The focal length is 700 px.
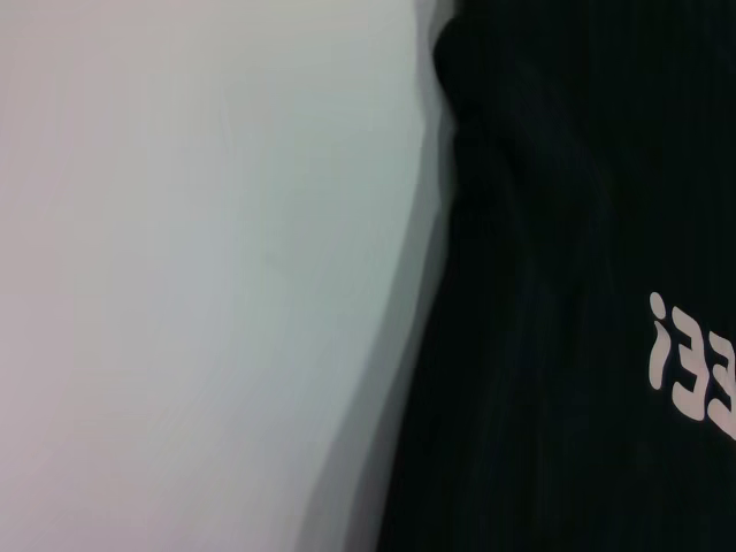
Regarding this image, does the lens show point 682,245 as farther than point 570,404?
Yes

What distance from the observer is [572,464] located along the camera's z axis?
0.26m

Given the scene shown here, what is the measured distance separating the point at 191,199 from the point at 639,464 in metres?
0.22

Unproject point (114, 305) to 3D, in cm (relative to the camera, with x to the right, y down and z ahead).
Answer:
(-5.6, 0.6, 16.0)

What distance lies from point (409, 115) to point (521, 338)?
8.7 centimetres

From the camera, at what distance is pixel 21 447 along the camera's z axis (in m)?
0.14

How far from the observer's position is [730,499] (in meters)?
0.36

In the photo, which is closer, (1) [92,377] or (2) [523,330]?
(1) [92,377]

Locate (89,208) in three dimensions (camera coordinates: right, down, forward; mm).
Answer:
(-62, -16, 161)

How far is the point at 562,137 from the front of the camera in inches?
11.10

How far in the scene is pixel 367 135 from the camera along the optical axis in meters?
0.23

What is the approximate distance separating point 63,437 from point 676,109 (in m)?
0.39

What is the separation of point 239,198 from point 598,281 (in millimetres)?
172

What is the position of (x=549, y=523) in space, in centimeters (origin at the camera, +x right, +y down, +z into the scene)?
(6.5, 8.4, 24.3)

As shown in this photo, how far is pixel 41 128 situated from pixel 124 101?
23 mm

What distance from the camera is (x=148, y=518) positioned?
155 mm

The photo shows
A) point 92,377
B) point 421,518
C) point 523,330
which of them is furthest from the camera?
point 523,330

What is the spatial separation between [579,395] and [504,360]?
6.0 centimetres

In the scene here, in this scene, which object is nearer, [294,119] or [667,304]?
[294,119]

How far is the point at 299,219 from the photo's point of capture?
203 mm

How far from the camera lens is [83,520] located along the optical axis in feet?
0.48

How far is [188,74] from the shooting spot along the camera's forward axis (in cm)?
18.7

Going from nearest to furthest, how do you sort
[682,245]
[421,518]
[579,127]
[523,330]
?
[421,518] < [523,330] < [579,127] < [682,245]
